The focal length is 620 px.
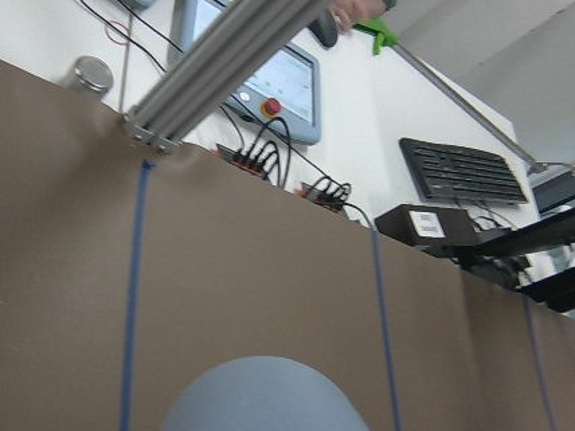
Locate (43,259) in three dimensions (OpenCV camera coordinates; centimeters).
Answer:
(-23.7, 4.3, 59.1)

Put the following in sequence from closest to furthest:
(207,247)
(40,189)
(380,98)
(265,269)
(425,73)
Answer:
(40,189)
(207,247)
(265,269)
(380,98)
(425,73)

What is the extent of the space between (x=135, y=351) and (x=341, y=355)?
30.1 cm

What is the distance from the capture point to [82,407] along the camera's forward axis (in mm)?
558

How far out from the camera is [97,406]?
56.8 cm

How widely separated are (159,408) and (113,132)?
0.32m

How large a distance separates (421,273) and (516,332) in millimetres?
250

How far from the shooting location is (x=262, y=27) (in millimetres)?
594

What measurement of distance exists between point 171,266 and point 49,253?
14.1 cm

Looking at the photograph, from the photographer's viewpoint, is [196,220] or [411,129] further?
[411,129]

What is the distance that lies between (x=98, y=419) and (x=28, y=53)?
0.50 m

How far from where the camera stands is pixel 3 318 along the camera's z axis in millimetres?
542

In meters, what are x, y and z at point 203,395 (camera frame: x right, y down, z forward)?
(-0.024, 0.051, 0.174)

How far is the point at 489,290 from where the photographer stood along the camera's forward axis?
1136mm

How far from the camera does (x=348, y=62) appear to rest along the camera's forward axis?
1.38 meters

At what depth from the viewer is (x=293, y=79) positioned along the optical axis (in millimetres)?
1164

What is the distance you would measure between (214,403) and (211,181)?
63.0cm

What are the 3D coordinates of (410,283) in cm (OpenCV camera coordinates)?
(18.9, 10.6, 98.4)

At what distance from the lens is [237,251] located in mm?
768

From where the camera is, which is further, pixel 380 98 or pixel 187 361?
pixel 380 98

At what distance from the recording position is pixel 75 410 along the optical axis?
553 mm

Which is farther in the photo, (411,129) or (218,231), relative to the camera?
(411,129)

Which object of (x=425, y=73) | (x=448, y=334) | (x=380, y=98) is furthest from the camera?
(x=425, y=73)
